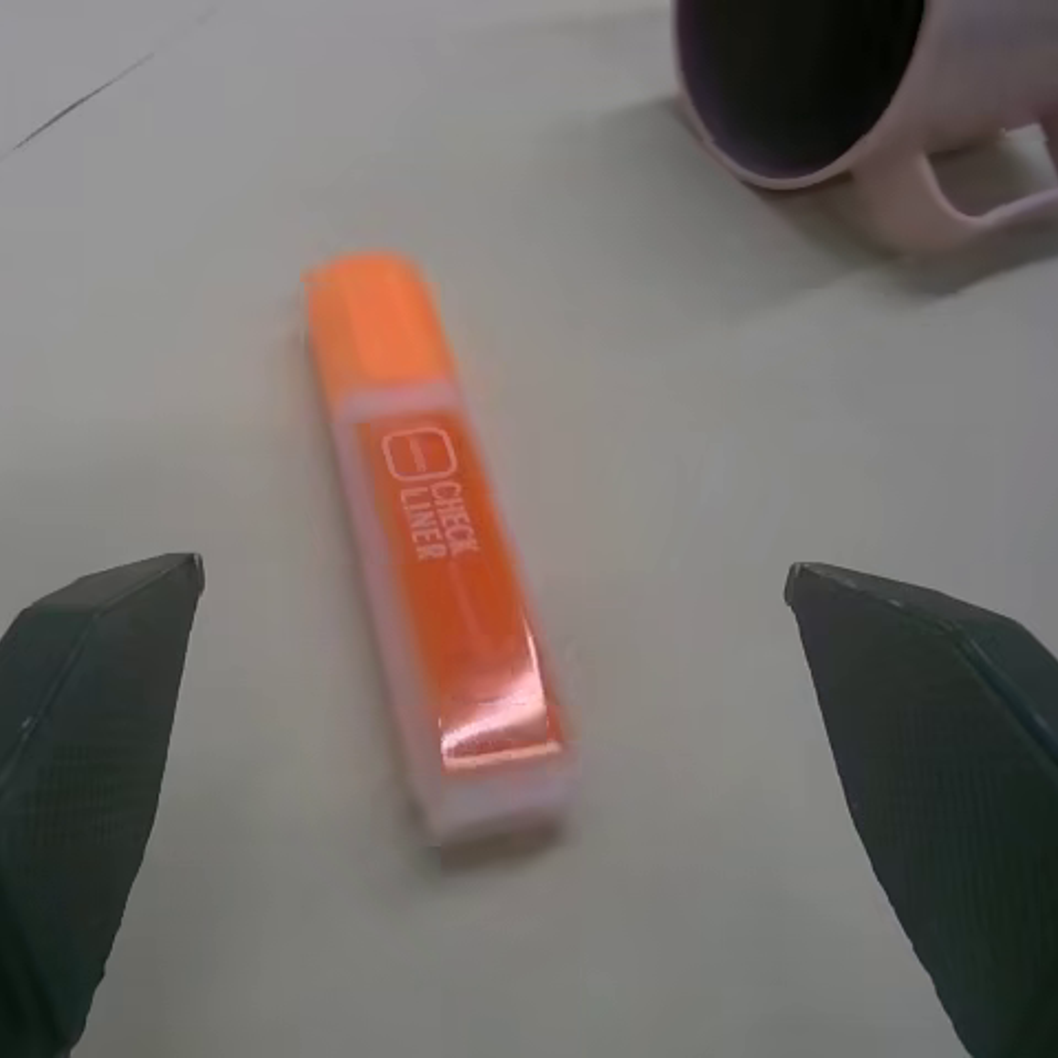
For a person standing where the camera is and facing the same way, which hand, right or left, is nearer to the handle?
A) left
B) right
B)
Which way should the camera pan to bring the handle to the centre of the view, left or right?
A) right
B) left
A)
